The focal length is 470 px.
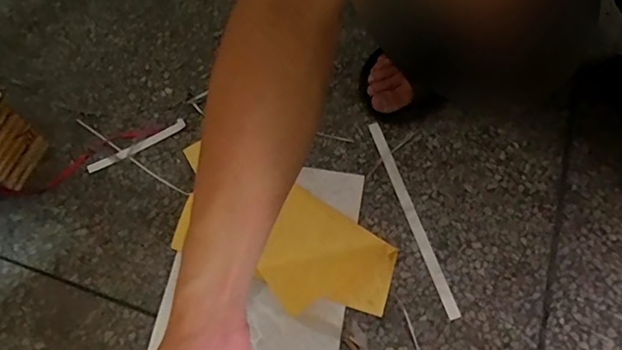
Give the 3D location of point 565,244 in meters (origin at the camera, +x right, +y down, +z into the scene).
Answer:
(0.293, 0.080, 0.539)

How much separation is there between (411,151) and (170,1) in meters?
0.45

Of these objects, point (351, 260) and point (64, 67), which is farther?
point (64, 67)

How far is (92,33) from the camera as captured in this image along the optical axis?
2.357ft

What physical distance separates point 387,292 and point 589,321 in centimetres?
21.6

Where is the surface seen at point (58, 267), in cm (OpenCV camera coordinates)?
(-30.4, 11.0, 56.3)

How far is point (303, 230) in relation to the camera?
0.55m

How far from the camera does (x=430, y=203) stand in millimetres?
571

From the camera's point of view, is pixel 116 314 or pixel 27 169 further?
pixel 27 169

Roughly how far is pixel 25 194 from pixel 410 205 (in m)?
0.49

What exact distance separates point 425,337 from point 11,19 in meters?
0.76

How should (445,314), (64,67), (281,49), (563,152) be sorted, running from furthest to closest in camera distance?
(64,67) > (563,152) > (445,314) > (281,49)

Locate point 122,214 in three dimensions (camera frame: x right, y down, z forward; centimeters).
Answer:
(-23.6, 5.0, 58.8)

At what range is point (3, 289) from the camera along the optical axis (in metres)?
0.55

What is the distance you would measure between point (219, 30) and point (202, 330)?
1.695 feet

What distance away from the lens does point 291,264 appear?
533 millimetres

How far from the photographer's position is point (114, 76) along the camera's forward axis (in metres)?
0.68

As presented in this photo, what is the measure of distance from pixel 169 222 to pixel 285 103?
0.31 metres

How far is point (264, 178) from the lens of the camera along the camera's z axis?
1.112 ft

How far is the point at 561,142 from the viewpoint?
589 millimetres

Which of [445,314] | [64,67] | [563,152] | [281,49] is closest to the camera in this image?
[281,49]

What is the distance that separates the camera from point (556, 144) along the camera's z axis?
23.22 inches

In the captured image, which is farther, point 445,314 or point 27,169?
point 27,169
